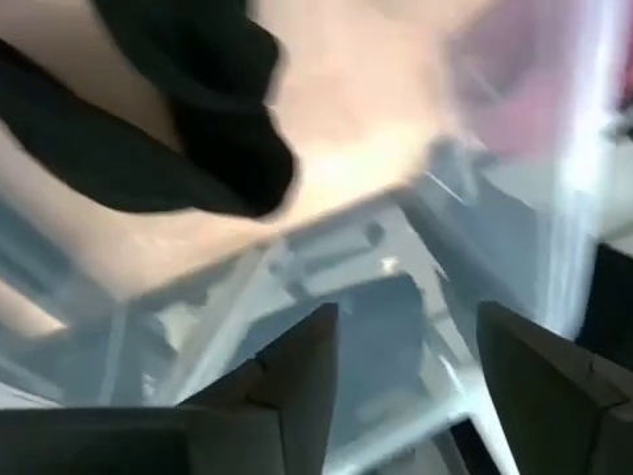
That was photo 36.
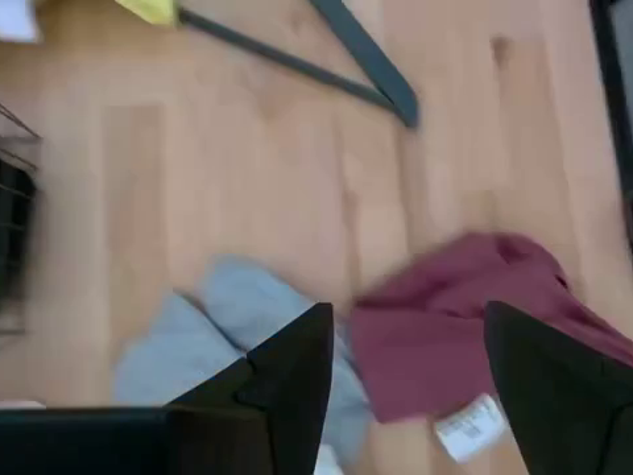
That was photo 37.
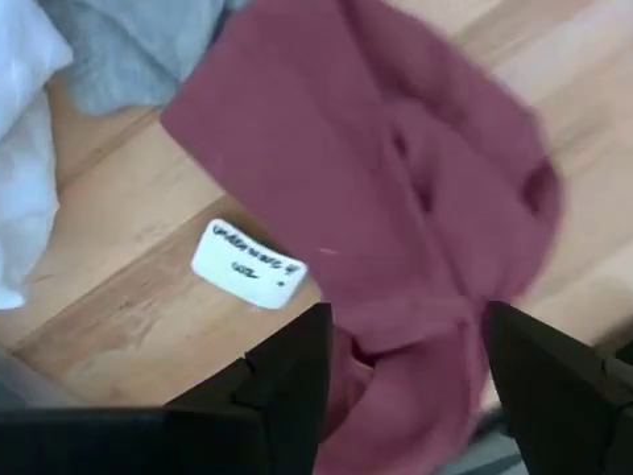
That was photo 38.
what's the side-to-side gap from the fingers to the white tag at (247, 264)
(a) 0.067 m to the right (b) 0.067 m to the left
(b) 0.067 m to the left
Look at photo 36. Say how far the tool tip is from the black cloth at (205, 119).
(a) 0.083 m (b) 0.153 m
(b) 0.153 m
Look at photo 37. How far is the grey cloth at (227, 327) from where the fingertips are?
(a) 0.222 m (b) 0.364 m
(a) 0.222 m
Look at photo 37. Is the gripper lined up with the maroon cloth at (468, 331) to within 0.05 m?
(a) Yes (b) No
(b) No
